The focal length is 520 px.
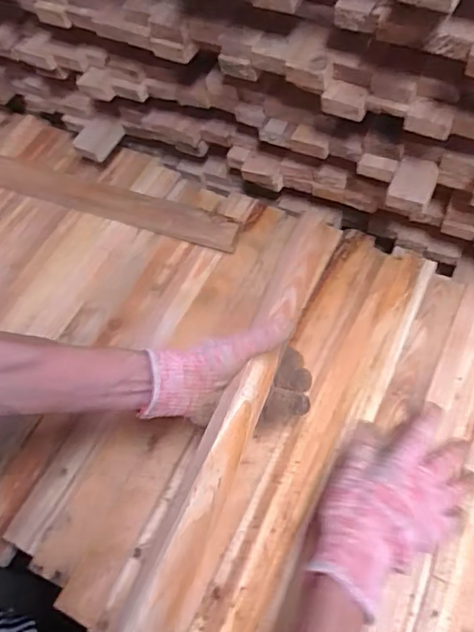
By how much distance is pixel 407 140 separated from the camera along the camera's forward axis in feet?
1.754

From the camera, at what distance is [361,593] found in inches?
14.92

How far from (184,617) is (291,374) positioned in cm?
24.4

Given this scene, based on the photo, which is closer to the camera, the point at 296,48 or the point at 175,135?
the point at 296,48

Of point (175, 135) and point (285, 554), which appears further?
point (175, 135)

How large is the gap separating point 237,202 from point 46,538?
449 millimetres

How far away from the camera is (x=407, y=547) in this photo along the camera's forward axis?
1.325 ft

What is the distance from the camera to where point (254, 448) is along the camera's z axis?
55.1 centimetres

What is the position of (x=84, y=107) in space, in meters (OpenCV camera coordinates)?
(-0.205, -0.290, 0.761)

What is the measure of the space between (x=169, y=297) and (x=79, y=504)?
0.249 metres

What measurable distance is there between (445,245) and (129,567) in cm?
50.4

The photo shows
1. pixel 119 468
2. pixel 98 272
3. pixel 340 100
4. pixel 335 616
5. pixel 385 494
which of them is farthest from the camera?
pixel 98 272

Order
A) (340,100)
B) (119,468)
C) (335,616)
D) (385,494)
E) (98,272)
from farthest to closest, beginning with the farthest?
1. (98,272)
2. (119,468)
3. (340,100)
4. (385,494)
5. (335,616)

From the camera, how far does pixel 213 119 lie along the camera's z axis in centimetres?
69.0

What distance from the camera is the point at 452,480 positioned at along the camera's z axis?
459 mm

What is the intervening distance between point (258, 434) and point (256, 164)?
13.18 inches

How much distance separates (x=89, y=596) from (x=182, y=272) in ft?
1.187

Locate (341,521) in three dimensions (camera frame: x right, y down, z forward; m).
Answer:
(0.086, 0.166, 0.414)

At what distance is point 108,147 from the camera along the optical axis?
76.0 cm

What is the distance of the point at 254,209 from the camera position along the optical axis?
2.297 feet

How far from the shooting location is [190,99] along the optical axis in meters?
0.650

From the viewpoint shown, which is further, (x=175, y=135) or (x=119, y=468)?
(x=175, y=135)

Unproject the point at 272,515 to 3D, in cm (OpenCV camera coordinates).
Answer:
(3.8, 19.7, 51.6)
